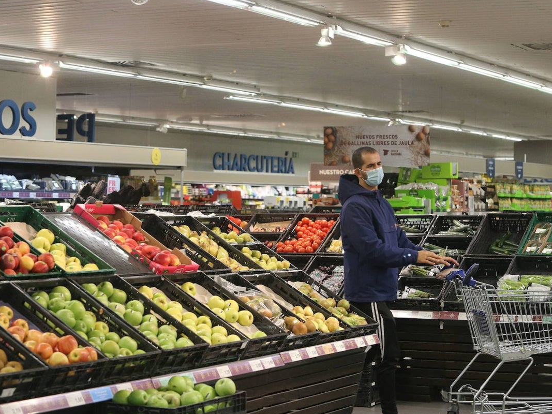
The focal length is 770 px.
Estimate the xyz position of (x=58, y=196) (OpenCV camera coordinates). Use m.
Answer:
(-3.42, -0.17, 12.12)

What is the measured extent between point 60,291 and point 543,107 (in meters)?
16.5

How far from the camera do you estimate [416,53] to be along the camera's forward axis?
430 inches

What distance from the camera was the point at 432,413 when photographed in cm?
574

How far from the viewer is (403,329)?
6.04 meters

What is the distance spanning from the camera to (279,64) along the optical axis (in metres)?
13.1

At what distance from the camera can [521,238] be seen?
6.42 m

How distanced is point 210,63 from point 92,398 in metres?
10.4

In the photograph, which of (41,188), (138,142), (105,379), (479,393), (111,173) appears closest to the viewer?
(105,379)

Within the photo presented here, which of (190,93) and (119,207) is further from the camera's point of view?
(190,93)

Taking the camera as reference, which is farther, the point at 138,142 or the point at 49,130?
the point at 138,142

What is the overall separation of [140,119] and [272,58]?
9.28 meters

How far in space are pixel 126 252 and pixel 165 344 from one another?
1126mm

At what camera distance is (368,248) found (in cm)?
466

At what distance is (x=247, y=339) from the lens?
378cm

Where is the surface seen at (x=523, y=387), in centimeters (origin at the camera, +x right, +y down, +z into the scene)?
(183, 134, 568)

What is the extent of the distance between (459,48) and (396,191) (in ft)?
10.6

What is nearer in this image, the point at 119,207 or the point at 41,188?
the point at 119,207

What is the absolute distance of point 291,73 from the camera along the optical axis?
13967 mm

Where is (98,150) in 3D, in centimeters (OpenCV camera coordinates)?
(-282, -89, 1227)

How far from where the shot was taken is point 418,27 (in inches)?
406

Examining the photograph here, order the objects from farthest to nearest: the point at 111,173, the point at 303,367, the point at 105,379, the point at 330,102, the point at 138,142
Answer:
the point at 138,142, the point at 330,102, the point at 111,173, the point at 303,367, the point at 105,379

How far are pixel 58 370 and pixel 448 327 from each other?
368 centimetres
